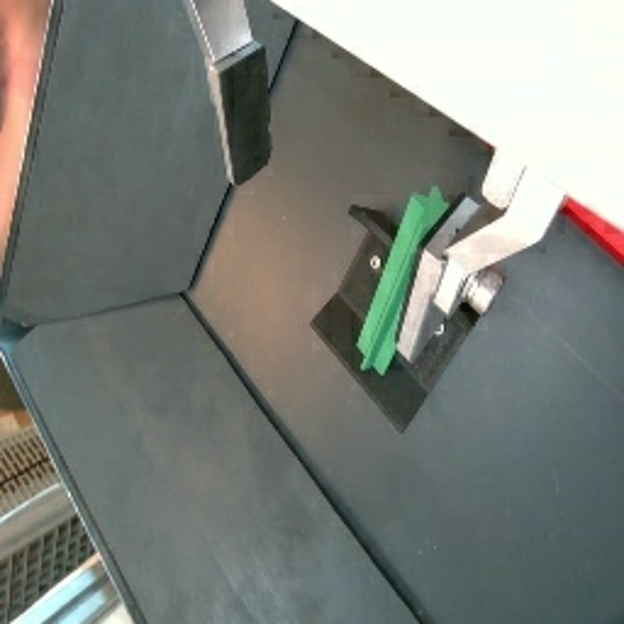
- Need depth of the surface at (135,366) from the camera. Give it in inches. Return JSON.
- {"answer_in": 18.9}
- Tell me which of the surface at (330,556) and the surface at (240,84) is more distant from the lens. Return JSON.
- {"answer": "surface at (330,556)"}
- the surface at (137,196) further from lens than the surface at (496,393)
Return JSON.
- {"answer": true}
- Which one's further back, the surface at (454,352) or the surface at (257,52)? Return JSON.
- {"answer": "surface at (454,352)"}
